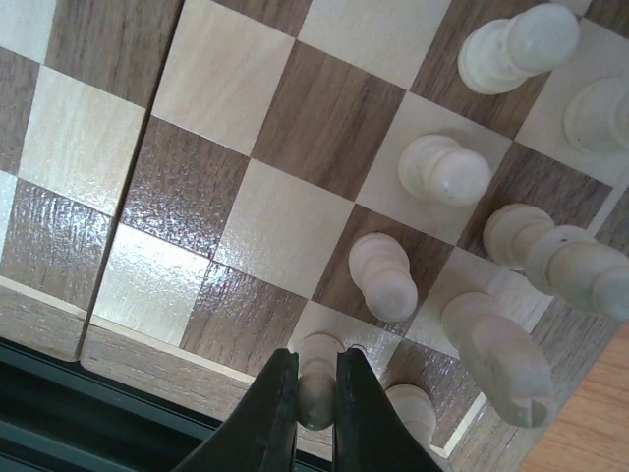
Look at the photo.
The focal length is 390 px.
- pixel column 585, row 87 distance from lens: 93 millimeters.
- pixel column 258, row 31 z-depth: 92 millimeters.
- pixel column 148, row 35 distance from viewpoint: 93 millimeters.
